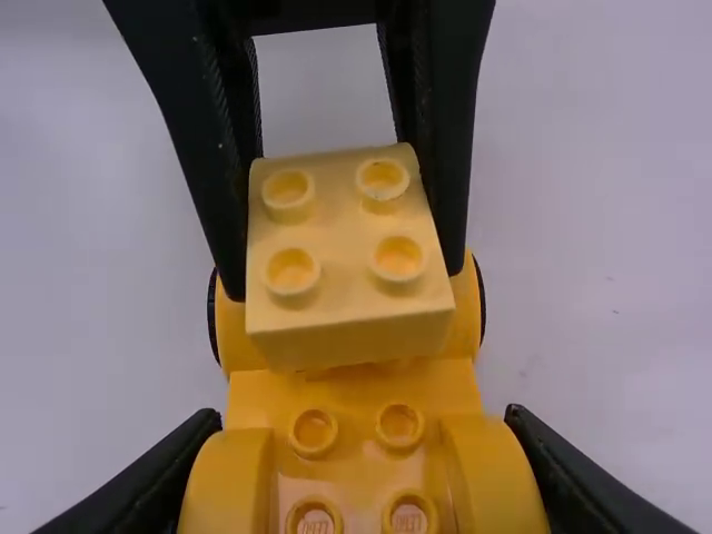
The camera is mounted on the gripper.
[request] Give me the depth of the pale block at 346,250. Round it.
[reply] ~7 cm
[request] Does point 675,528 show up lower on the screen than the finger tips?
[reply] yes
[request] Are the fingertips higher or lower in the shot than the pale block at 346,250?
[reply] lower
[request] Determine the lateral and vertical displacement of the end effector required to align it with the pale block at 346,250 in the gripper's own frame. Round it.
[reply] left by 0 cm, up by 4 cm
